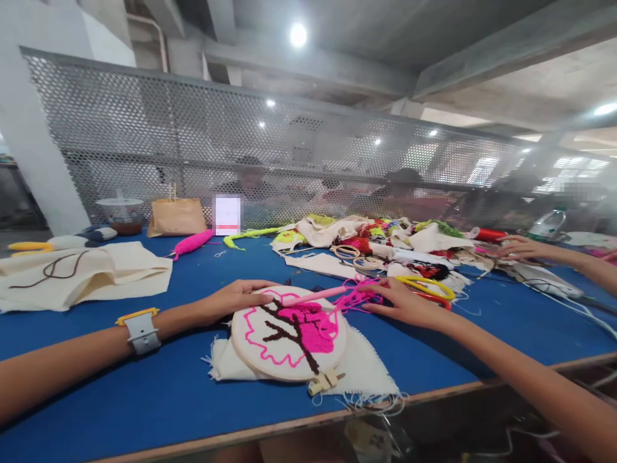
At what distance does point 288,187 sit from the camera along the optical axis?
1.178 meters

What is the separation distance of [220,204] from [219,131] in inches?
141.20

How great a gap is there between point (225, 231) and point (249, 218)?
0.135m

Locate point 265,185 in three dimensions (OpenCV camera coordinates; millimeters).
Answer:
(-250, -350, 1163)

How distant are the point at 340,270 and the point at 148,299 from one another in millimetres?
379

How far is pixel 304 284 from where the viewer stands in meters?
0.406

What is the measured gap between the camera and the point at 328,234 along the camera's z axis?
605 millimetres

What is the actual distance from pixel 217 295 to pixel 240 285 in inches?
1.57

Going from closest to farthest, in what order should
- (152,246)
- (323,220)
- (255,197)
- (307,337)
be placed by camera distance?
(307,337), (152,246), (323,220), (255,197)

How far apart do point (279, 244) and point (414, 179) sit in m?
1.509

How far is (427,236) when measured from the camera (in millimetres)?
637

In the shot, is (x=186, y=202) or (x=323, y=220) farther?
(x=323, y=220)

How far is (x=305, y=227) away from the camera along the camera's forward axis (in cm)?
64.7

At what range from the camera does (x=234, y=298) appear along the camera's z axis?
0.265 meters

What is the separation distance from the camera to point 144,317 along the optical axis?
221mm

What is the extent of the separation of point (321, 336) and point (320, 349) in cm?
2.1

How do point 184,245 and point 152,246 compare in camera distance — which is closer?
point 184,245

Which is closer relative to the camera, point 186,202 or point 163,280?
point 163,280

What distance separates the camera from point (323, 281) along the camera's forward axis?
1.412 ft

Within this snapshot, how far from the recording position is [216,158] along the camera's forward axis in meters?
3.766

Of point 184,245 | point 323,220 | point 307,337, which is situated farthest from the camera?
point 323,220

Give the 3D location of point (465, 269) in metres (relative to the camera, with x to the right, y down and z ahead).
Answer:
(0.450, 0.144, 0.609)

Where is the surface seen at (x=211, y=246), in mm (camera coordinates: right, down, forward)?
(-270, 53, 547)
